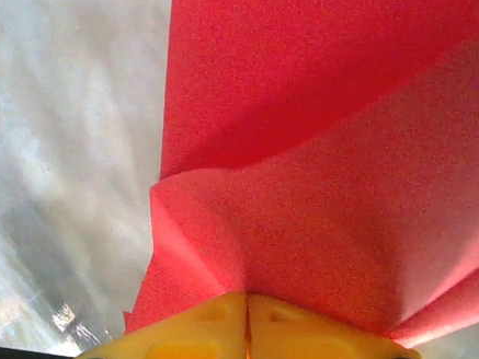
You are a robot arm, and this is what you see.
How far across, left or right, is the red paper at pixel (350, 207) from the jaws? Right 1.4 cm.
